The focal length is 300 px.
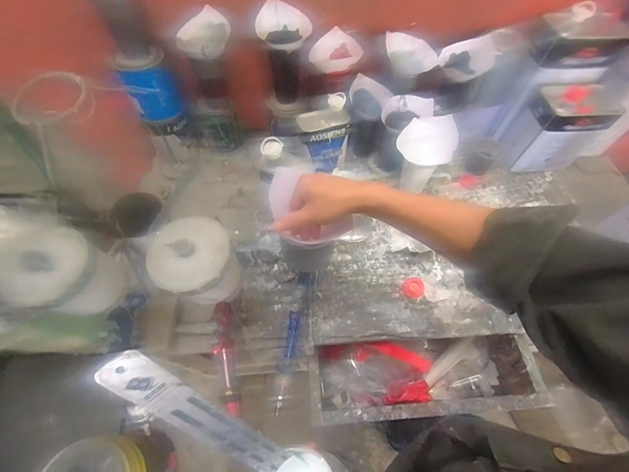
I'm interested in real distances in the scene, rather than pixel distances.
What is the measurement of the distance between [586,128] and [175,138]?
0.98 m

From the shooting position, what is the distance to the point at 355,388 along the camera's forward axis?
74.5 centimetres

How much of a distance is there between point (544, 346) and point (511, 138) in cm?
68.9

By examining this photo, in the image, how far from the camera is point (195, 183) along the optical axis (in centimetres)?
79.9

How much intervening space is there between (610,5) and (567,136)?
0.31 metres

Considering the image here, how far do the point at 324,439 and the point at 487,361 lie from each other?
2.465 feet

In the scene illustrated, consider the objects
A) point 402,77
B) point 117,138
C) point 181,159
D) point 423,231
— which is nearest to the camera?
point 423,231

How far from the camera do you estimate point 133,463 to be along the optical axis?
2.884ft

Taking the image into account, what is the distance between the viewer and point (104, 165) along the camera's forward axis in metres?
0.98

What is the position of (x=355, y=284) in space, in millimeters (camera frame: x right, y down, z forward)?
(88, 105, 660)

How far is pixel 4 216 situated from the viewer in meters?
0.90

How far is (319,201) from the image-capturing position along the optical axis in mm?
383

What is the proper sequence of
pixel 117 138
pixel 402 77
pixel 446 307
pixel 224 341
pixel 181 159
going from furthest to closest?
pixel 117 138, pixel 181 159, pixel 402 77, pixel 446 307, pixel 224 341

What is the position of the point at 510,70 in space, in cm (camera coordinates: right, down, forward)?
(47.9, -40.3, 74.1)

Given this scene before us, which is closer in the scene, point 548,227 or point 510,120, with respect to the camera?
point 548,227

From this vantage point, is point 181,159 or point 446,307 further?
point 181,159

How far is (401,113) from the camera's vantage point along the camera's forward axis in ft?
2.36

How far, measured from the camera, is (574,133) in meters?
0.71

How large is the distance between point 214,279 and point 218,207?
17.31 inches

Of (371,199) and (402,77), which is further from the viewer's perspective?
(402,77)

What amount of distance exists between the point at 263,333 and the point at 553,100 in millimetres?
830

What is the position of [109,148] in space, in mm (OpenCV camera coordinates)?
(-637, -271, 944)

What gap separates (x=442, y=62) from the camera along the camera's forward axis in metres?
0.70
